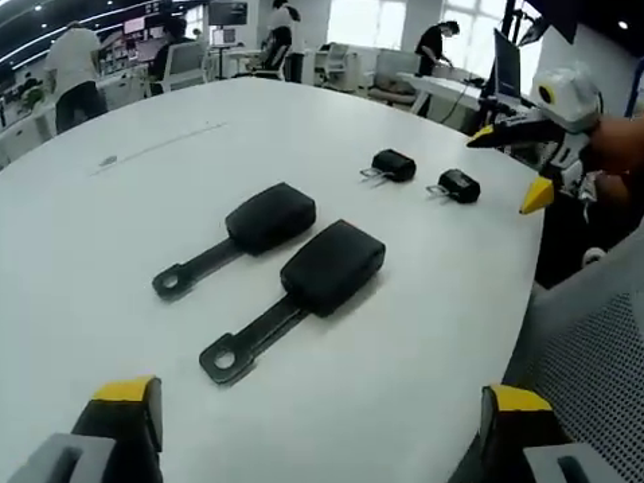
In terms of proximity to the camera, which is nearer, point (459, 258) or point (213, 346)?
point (213, 346)

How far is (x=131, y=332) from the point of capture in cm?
15.5

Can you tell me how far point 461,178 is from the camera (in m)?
0.343

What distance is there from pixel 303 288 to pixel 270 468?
0.113 metres

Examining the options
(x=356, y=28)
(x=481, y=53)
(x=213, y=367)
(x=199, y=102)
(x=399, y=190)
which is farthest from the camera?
(x=356, y=28)

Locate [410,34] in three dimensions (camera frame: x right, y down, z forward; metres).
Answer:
(1.295, -3.016, 3.193)

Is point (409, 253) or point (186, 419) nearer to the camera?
point (186, 419)

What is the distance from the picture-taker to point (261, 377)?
0.152 metres

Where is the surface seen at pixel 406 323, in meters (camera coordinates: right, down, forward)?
(0.061, 0.059, 0.193)

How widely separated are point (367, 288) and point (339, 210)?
9.9cm

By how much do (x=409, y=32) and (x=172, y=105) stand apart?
4.131 meters

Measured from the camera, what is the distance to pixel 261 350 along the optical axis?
0.165 metres

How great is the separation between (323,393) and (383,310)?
0.078 meters

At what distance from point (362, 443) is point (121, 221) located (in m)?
0.280

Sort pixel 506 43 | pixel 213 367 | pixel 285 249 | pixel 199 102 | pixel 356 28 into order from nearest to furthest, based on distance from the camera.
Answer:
1. pixel 213 367
2. pixel 285 249
3. pixel 199 102
4. pixel 506 43
5. pixel 356 28

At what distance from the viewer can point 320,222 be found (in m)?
0.267

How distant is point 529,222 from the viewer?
334 millimetres

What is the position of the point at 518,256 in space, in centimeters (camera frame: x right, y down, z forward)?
(22.5, 1.5, 27.0)

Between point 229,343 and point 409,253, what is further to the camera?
point 409,253

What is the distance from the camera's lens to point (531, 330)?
0.636 ft

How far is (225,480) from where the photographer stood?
3.98 inches

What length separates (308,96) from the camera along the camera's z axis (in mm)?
649

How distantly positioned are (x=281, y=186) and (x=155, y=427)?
0.217 meters
